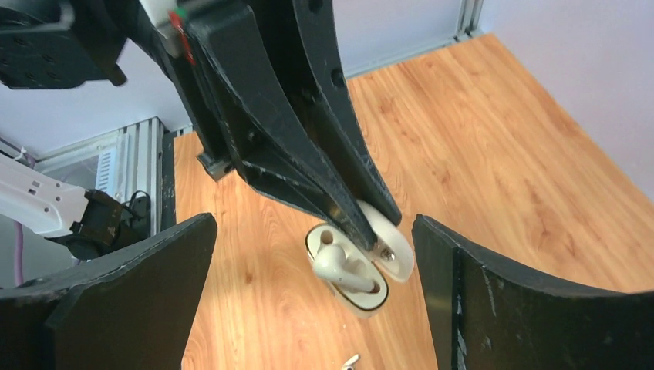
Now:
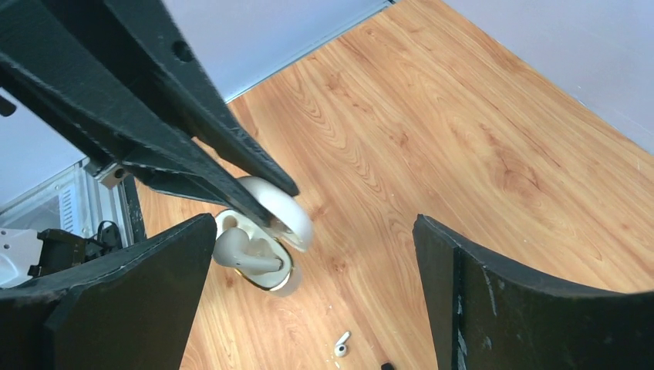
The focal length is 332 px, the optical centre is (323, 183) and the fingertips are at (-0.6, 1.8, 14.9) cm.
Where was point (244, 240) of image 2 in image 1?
[342, 258]
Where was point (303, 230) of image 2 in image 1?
[406, 262]
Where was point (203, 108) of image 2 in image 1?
[343, 132]
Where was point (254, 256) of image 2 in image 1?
[352, 274]
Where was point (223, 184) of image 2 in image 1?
[346, 206]
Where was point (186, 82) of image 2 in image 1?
[334, 106]
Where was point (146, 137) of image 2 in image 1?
[295, 151]
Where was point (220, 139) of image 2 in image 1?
[348, 162]
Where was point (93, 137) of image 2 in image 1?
[232, 136]
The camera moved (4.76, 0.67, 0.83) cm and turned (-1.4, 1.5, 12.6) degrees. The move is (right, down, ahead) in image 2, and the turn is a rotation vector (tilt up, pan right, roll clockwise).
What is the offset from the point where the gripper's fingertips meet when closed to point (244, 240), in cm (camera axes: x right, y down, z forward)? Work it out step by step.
Same point in image 1: (342, 258)
Lens distortion: small
With the camera's turn undone = (342, 258) rotated by (1.4, -1.5, -12.6) degrees = (348, 245)
Disparity in x = 348 - 244 = 104 px
Pixels from centre = 348 - 323 = 25 px
Depth = (focal length × move right - pixels from centre × move ahead) / disparity = (332 × 4.76 - 25 × 0.83) / 104 = (1580.32 - 20.75) / 104 = 1559.57 / 104 = 15.0 cm
Right of the camera = (x - centre x) × depth / focal length = (244 - 323) × 15.0 / 332 = -3.6 cm
Down from the camera = (y - centre y) × depth / focal length = (240 - 183) × 15.0 / 332 = 2.6 cm
Offset = (right, down, depth) - fingertips = (-3.6, 2.6, 15.0) - (-0.6, 1.8, 14.9) = (-3.0, 0.8, 0.1) cm
Would the fingertips close on that exact spot? maybe
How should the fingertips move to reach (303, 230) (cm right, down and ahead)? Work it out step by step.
Same point in image 1: (406, 262)
Lens distortion: small
With the camera's turn undone = (406, 262) rotated by (1.4, -1.5, -12.6) degrees = (411, 234)
Disparity in x = 411 - 303 = 108 px
Pixels from centre = 411 - 323 = 88 px
Depth = (focal length × move right - pixels from centre × move ahead) / disparity = (332 × 4.76 - 88 × 0.83) / 108 = (1580.32 - 73.04) / 108 = 1507.28 / 108 = 14.0 cm
Right of the camera = (x - centre x) × depth / focal length = (303 - 323) × 14.0 / 332 = -0.8 cm
Down from the camera = (y - centre y) × depth / focal length = (230 - 183) × 14.0 / 332 = 2.0 cm
Offset = (right, down, depth) - fingertips = (-0.8, 2.0, 14.0) - (-0.6, 1.8, 14.9) = (-0.2, 0.2, -0.9) cm
Would the fingertips close on that exact spot? yes
